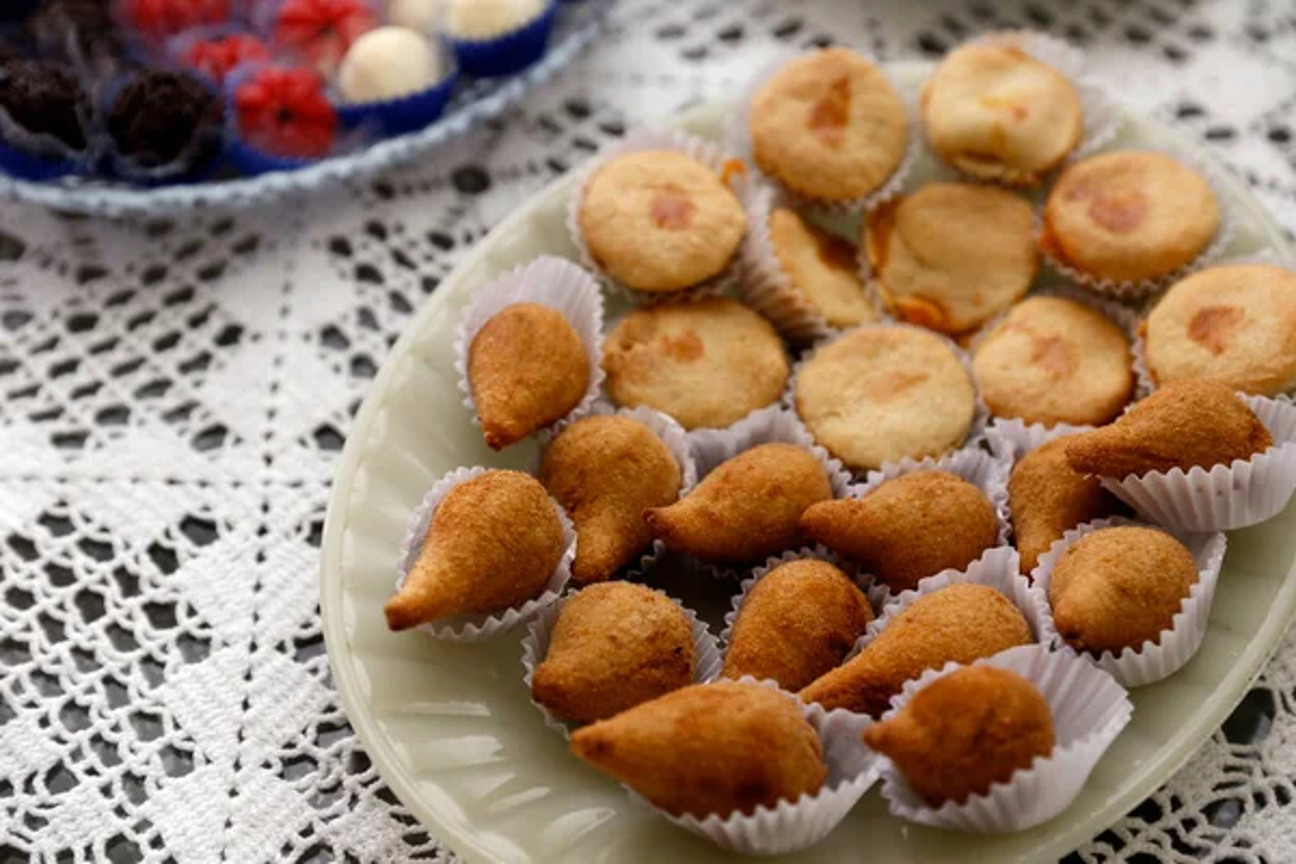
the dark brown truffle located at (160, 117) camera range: 59 cm
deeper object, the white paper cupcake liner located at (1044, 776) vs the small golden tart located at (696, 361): the small golden tart
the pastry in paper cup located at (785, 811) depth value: 43 cm
